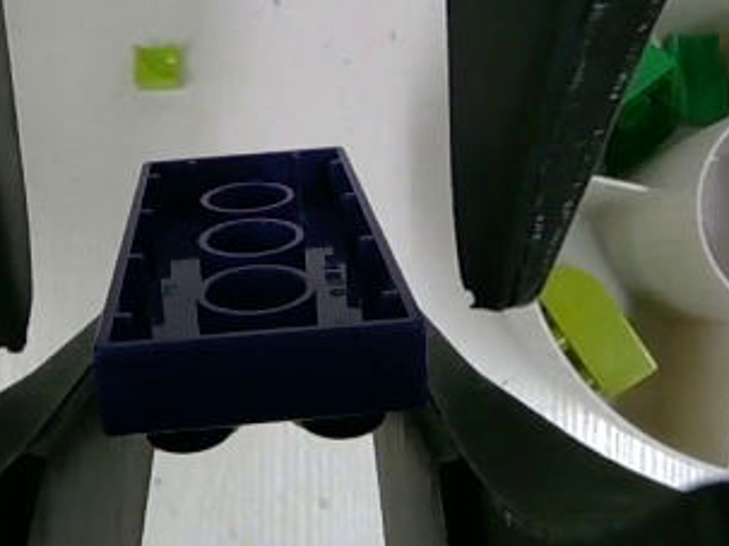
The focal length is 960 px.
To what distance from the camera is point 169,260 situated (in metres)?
0.120

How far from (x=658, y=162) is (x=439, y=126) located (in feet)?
0.312

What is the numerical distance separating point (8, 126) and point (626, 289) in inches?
10.96

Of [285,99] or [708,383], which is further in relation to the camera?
[285,99]

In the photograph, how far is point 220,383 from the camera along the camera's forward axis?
9.1cm

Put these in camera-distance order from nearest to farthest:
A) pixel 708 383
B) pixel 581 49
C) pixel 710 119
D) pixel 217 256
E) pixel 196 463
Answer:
pixel 581 49
pixel 217 256
pixel 708 383
pixel 710 119
pixel 196 463

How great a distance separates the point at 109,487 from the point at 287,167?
57 mm

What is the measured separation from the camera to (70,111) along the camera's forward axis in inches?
14.66

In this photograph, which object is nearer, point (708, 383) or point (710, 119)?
point (708, 383)

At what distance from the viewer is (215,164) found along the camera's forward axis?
0.142m

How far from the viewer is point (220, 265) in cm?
11.1

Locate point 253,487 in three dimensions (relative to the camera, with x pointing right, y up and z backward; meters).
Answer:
(-0.043, -0.081, -0.370)

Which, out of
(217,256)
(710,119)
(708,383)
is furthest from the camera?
(710,119)

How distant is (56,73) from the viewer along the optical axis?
37.3cm

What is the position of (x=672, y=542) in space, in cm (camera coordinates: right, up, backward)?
(1.2, -1.1, -4.0)

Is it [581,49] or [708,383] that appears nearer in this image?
[581,49]

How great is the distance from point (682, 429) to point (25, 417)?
247mm

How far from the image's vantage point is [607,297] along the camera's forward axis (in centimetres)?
31.2

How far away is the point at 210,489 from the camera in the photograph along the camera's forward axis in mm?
370

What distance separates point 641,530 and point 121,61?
361mm

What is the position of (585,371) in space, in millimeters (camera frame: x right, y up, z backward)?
(71, -31, -317)

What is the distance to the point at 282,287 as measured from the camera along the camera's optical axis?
10.6 centimetres

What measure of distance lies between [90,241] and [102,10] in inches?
3.70
